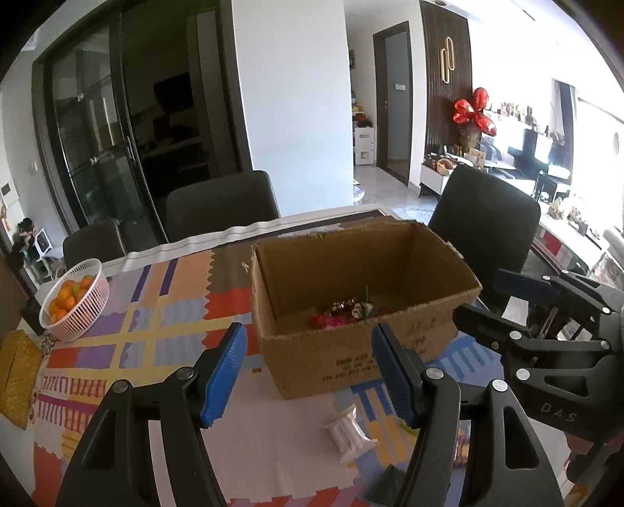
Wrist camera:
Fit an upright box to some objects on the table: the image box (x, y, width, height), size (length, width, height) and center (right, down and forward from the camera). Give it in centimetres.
- white plastic packet: [324, 405, 54, 59]; [6.0, 4.5, 2.8]; [4.3, 20.7, 21.3] cm

